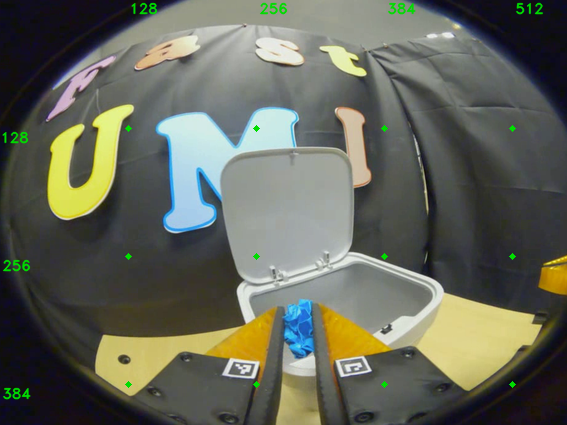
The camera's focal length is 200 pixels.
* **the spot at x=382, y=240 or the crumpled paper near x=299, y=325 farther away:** The spot at x=382, y=240.
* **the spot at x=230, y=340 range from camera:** 8.4 centimeters.
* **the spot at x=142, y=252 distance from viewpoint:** 40.7 centimeters.
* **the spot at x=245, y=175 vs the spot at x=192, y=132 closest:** The spot at x=245, y=175.
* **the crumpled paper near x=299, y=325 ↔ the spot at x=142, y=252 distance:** 48.0 centimeters.
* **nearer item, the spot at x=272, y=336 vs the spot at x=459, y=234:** The spot at x=272, y=336.
